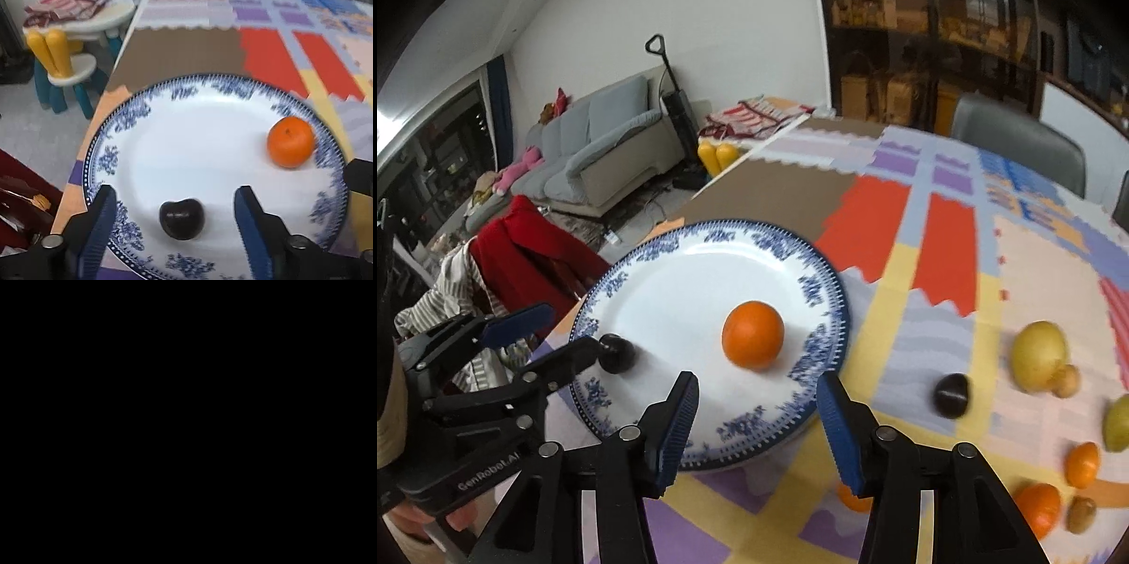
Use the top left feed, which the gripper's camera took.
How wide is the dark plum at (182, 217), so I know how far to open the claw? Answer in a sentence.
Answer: The dark plum at (182, 217) is roughly 2.8 centimeters across.
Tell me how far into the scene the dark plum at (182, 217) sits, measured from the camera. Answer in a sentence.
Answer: The distance from the camera to the dark plum at (182, 217) is 15.6 centimeters.
